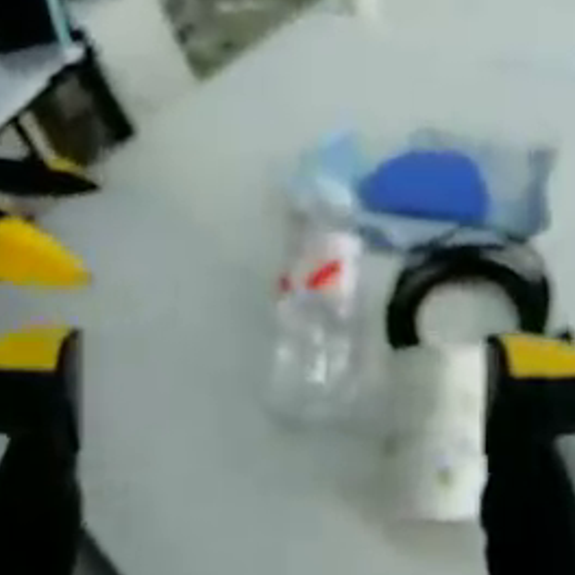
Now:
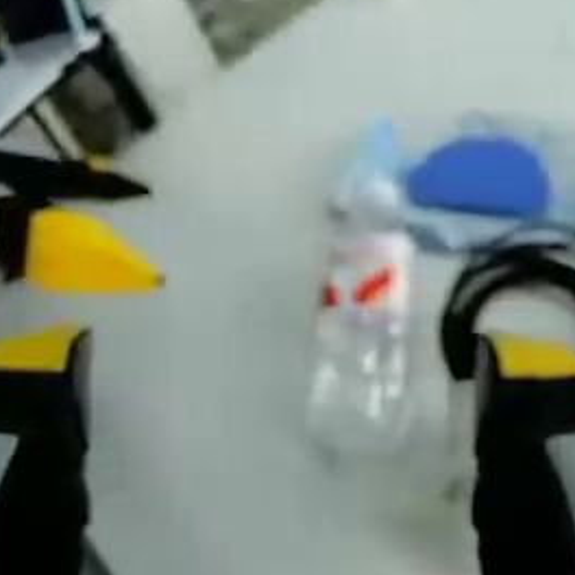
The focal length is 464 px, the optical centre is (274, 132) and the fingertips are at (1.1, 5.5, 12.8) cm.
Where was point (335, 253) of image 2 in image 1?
[292, 250]
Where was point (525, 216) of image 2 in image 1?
[464, 220]
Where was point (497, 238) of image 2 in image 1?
[437, 238]
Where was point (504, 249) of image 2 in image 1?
[442, 248]
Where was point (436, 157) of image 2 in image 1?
[387, 168]
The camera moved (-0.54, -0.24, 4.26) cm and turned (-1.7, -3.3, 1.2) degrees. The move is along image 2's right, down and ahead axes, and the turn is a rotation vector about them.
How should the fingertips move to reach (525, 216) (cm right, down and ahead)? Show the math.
Same point in image 1: (464, 220)
Lens distortion: too large to triangulate
Depth by eye ≈ 27.4 cm
Right of the camera ≈ 16.8 cm
Down from the camera ≈ 5.7 cm
From the fingertips = (right, down, depth) − fingertips = (16.8, 5.7, 27.4) − (1.1, 5.5, 12.8) = (15.7, 0.2, 14.6) cm
Between the fingers? no
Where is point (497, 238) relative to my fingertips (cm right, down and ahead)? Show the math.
Same point in image 1: (437, 238)
Lens distortion: too large to triangulate
Depth by eye ≈ 27.3 cm
Right of the camera ≈ 14.6 cm
Down from the camera ≈ 7.0 cm
From the fingertips = (right, down, depth) − fingertips = (14.6, 7.0, 27.3) − (1.1, 5.5, 12.8) = (13.5, 1.5, 14.5) cm
Between the fingers? no
